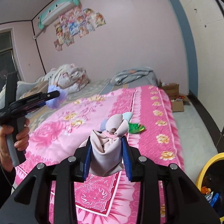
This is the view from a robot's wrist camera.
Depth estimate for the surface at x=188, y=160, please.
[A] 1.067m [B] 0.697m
[B] 0.697m
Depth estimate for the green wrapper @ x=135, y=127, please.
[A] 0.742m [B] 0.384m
[B] 0.384m
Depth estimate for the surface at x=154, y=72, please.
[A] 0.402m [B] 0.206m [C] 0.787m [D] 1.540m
[D] 1.540m
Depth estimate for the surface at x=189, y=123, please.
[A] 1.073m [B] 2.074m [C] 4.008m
[A] 1.073m
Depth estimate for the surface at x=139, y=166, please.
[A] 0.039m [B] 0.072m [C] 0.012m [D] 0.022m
[B] 0.072m
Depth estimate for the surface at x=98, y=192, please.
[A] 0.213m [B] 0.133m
[A] 0.213m
